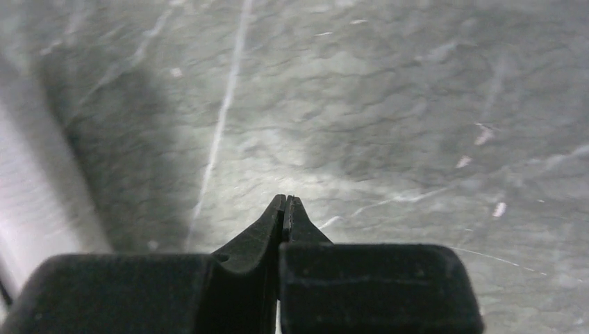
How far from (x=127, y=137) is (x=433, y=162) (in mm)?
186

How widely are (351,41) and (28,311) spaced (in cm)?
14.3

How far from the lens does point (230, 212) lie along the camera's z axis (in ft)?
0.641

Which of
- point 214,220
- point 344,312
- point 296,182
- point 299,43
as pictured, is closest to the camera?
point 344,312

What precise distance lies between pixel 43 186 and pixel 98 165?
0.040 m

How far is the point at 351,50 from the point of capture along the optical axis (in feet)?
0.470

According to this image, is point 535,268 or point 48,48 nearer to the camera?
point 535,268

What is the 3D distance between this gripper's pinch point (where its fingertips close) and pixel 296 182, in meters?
0.028

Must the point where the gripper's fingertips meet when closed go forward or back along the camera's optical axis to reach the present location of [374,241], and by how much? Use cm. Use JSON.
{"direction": "forward", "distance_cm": 2.7}

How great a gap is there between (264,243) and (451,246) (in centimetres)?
12.5

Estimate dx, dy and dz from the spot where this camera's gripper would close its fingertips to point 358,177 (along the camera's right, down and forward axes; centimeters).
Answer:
(3.8, -1.2, 1.5)

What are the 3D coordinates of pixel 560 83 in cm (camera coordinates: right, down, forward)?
(11.1, -3.5, 12.7)

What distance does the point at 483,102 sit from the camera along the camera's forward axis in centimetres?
13.6

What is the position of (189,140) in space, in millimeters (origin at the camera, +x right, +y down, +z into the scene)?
(-67, -15, 184)

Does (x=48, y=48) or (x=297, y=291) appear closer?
(x=297, y=291)

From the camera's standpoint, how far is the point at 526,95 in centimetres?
13.1

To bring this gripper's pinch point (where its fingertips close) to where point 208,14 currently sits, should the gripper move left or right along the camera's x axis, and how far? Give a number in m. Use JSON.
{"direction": "left", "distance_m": 0.041}

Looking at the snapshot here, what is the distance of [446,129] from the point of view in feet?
0.474

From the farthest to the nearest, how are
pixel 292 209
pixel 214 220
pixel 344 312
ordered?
pixel 214 220, pixel 292 209, pixel 344 312

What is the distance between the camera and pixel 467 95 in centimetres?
13.7

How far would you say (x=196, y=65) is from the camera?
166 millimetres

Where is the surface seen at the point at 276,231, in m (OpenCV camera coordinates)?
(-0.008, 0.021, 0.099)

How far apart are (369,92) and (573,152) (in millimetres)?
95

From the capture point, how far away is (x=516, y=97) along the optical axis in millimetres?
132

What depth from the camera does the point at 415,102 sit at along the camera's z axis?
5.66 inches

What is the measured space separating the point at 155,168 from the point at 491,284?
0.215 meters

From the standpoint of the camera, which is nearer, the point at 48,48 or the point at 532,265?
the point at 532,265
